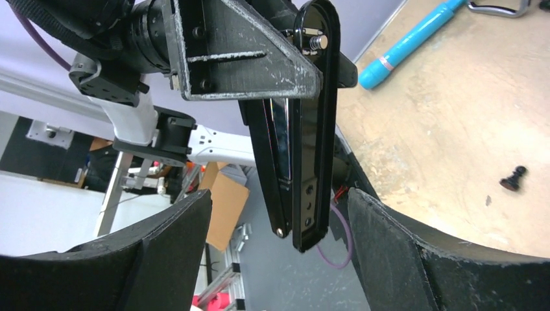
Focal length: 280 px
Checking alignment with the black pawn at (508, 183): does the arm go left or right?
right
